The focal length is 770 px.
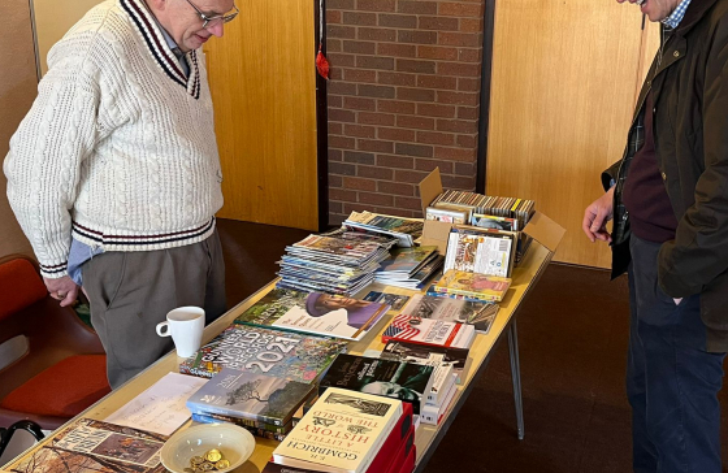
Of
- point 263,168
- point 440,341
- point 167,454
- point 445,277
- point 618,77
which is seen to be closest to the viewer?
point 167,454

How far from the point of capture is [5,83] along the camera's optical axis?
224 cm

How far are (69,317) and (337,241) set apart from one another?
875 millimetres

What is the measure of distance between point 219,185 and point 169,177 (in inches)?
8.7

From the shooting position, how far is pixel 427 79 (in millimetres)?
4008

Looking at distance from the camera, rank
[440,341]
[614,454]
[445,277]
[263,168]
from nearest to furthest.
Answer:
[440,341], [445,277], [614,454], [263,168]

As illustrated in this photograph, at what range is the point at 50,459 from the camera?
138cm

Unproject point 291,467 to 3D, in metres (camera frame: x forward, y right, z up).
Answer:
(1.24, -0.11, -0.36)

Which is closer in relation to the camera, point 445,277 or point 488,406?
point 445,277

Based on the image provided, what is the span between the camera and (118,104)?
1769 mm

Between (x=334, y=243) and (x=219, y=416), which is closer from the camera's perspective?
(x=219, y=416)

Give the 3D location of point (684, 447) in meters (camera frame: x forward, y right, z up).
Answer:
(1.72, 0.73, -0.48)

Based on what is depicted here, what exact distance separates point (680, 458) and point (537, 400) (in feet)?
3.80

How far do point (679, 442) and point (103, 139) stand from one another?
149 centimetres

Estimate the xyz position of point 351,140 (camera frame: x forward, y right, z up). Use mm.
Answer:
(4283, -66, 531)

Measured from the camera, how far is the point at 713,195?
1414 millimetres

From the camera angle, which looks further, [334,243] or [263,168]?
[263,168]

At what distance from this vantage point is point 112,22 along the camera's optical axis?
1781 mm

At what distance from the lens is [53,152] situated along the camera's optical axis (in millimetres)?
1754

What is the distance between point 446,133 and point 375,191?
0.55 m

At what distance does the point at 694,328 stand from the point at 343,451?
0.89 m

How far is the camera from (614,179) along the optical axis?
2069 mm

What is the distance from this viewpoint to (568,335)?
3.37m
